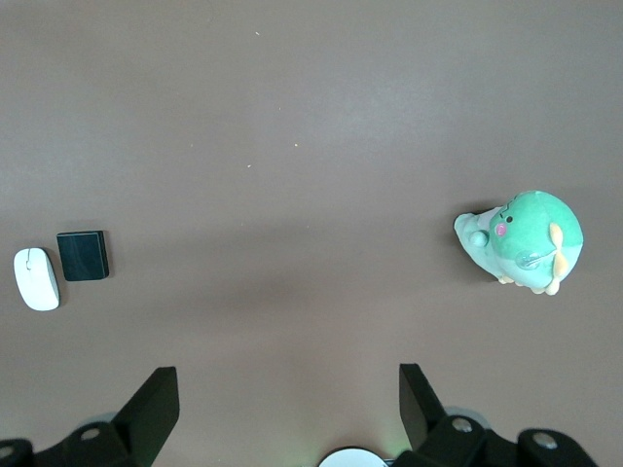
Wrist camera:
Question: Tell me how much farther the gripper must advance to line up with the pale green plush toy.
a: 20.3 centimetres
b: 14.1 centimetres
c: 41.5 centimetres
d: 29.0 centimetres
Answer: d: 29.0 centimetres

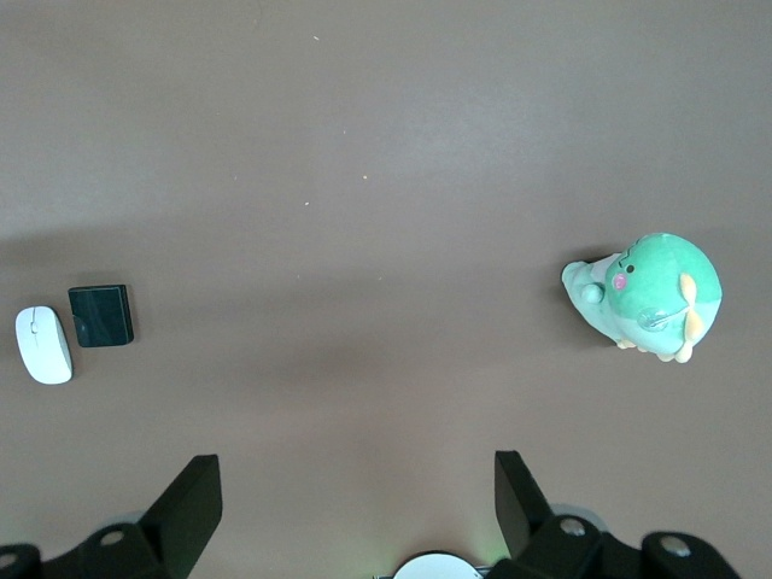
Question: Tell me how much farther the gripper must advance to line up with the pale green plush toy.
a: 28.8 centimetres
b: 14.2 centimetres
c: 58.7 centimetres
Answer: a: 28.8 centimetres

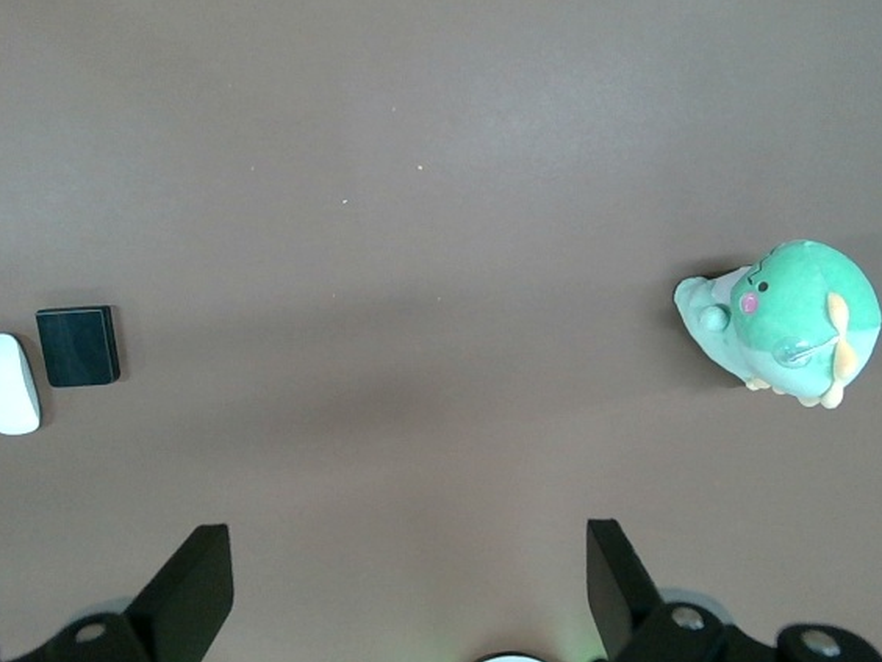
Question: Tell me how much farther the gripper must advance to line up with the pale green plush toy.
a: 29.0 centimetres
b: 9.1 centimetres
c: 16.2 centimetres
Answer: a: 29.0 centimetres

